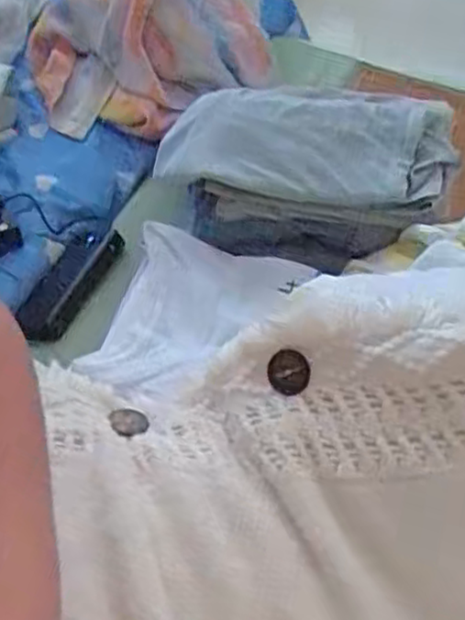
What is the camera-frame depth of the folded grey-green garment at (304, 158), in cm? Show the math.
Edge pixels: (163, 137), (459, 166)
Real size across the line of sight ~ 31.9 cm
Size in the image = sqrt((459 - 163)**2 + (166 - 137)**2) = 297 px
Focal length ~ 720 px
Depth = focal length * real size / size in the image = 720 * 31.9 / 297 = 77.3 cm
